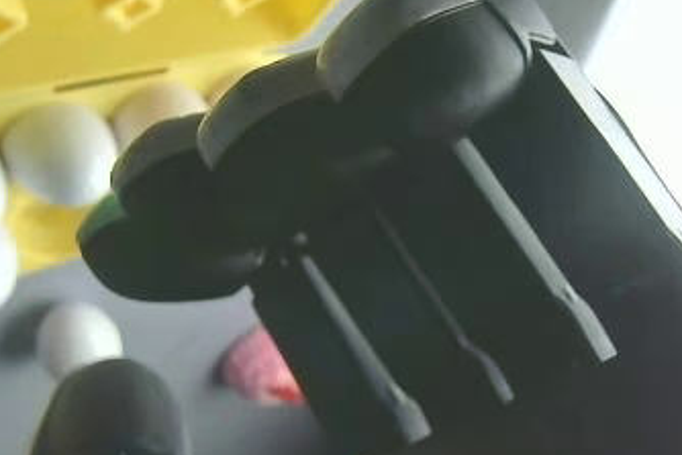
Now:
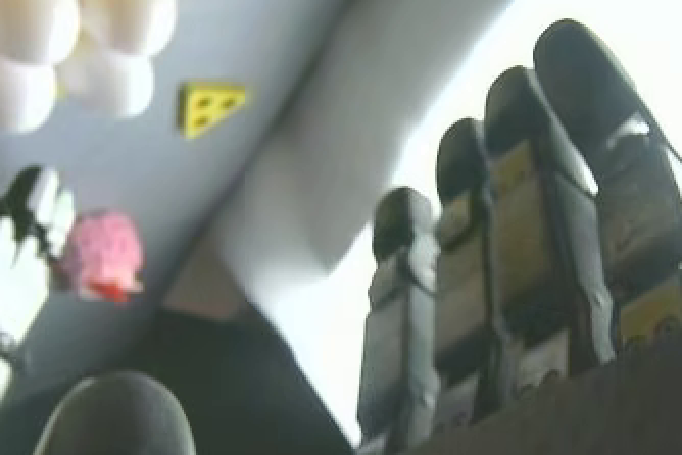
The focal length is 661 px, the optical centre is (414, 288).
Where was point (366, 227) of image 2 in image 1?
hidden
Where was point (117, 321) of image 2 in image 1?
[303, 427]
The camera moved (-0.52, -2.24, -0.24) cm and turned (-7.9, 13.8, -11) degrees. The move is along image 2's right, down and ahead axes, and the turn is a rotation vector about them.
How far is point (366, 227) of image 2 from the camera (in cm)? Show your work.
Match in image 1: hidden, so can't triangulate
Estimated depth ≈ 50.8 cm
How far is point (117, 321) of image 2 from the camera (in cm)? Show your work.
Match in image 1: (303, 427)
Lens distortion: small
Without the rotation = (303, 427) rotated by (7.9, -13.8, 11) degrees = (115, 300)
Disparity in y = 300 - 321 = -21 px
Pixels from centre = 300 - 288 = 12 px
Depth = (focal length × move down - pixels from centre × move ahead) / disparity = (661 × (-2.24) - 12 × (-0.24)) / (-21) = (-1480.64 - (-2.88)) / (-21) = -1477.76 / (-21) = 70.4 cm
